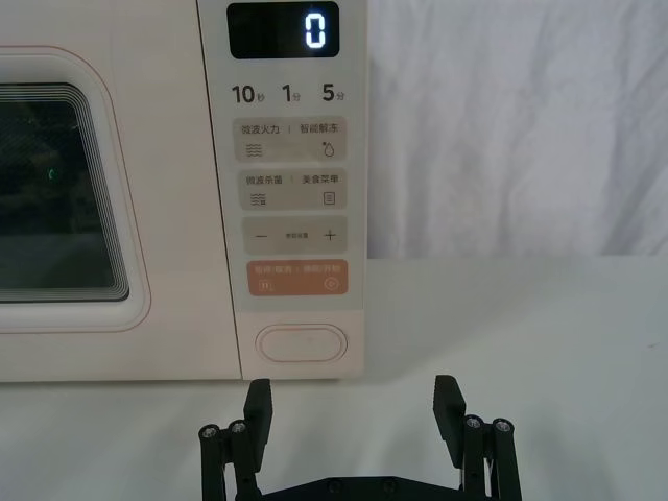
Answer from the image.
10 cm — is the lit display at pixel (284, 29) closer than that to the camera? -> nope
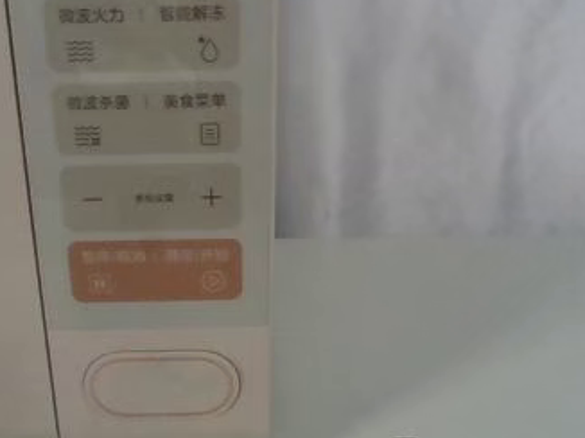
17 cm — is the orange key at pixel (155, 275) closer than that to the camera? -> nope
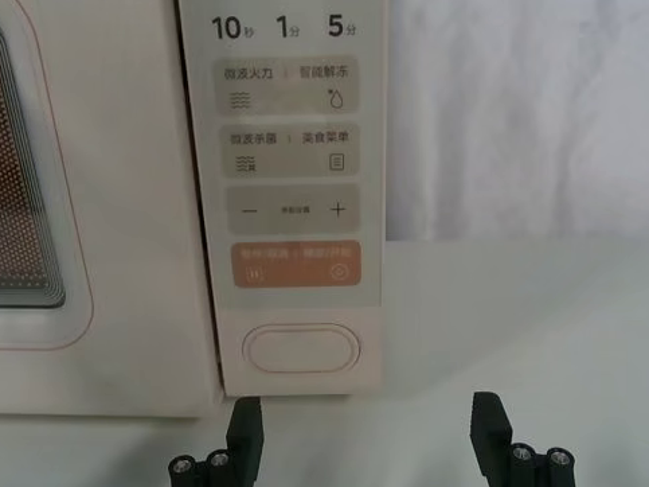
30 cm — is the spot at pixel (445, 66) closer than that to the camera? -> nope
